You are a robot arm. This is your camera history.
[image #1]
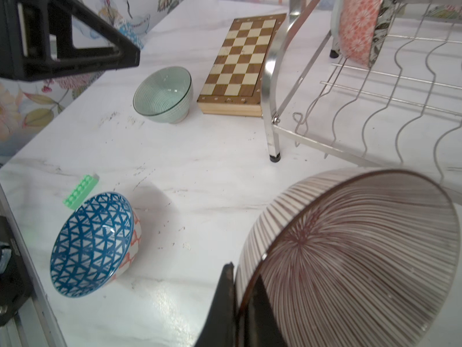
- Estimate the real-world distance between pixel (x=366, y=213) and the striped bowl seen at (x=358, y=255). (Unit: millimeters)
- ~29 millimetres
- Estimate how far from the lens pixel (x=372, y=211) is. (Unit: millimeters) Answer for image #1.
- ~113 millimetres
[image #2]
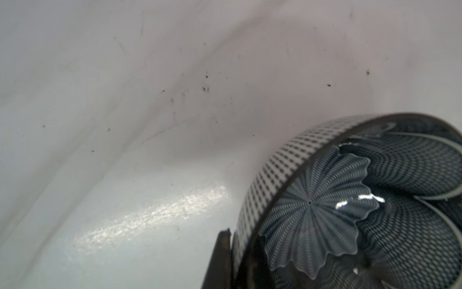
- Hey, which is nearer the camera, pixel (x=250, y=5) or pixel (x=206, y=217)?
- pixel (x=250, y=5)
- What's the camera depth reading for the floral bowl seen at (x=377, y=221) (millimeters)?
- ~132 millimetres
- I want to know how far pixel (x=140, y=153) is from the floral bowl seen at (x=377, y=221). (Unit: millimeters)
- ~137 millimetres
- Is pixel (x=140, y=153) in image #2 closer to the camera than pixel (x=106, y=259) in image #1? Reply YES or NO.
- YES
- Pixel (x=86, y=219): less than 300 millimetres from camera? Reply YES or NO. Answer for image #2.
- YES
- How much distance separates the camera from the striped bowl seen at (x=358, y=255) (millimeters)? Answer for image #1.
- ~126 millimetres
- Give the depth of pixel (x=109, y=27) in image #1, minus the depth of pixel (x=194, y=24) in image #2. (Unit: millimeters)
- 35 millimetres
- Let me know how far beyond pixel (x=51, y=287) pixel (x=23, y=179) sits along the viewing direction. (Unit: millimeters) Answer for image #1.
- ~132 millimetres
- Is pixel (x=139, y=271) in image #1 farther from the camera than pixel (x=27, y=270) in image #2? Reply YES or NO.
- YES
